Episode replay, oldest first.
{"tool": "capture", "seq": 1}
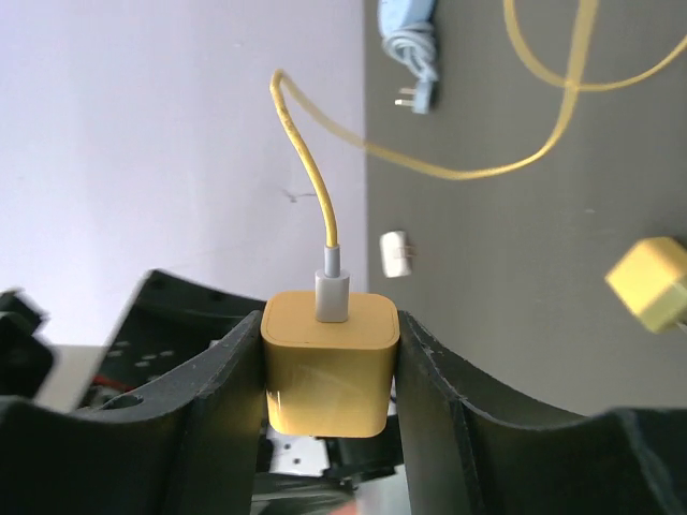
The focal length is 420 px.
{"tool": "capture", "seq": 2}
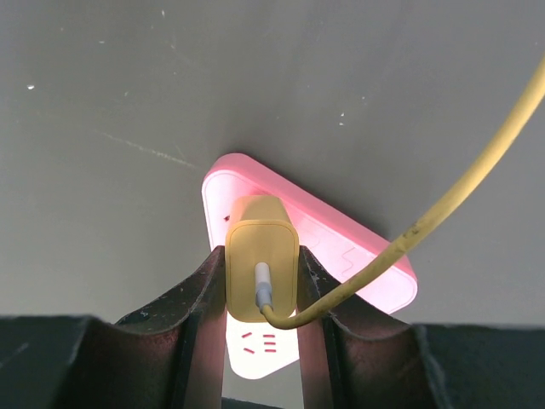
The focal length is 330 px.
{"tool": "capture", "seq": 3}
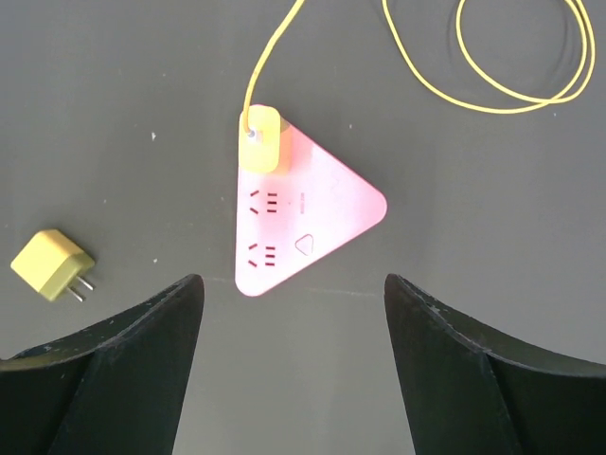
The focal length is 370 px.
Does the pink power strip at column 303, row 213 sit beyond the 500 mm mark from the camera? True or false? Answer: false
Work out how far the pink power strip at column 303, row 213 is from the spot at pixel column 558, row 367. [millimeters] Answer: 230 mm
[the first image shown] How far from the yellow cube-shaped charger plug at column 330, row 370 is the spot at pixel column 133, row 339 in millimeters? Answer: 137 mm
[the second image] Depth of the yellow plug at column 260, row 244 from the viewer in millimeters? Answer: 121 mm
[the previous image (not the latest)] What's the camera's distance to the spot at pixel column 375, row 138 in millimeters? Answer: 201 mm
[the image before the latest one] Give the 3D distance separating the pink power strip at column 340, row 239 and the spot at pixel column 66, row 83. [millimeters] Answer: 166 mm
